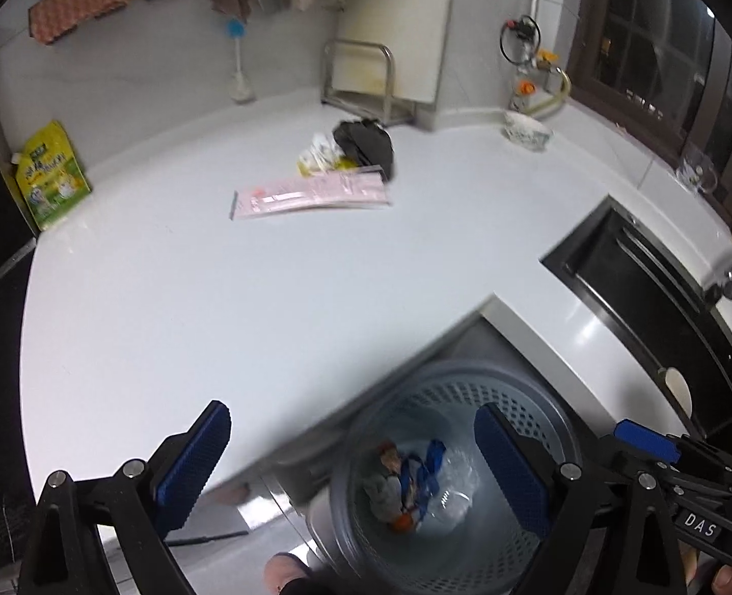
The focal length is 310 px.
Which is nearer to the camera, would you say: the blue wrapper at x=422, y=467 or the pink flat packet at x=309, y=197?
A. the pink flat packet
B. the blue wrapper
A. the pink flat packet

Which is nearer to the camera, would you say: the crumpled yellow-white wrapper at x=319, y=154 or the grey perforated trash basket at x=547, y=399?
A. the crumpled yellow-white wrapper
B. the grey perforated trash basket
B. the grey perforated trash basket

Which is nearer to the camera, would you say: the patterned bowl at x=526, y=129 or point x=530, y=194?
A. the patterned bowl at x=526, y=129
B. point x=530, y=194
B. point x=530, y=194

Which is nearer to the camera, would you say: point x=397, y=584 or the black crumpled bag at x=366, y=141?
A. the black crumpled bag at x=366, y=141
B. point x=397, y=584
B. point x=397, y=584

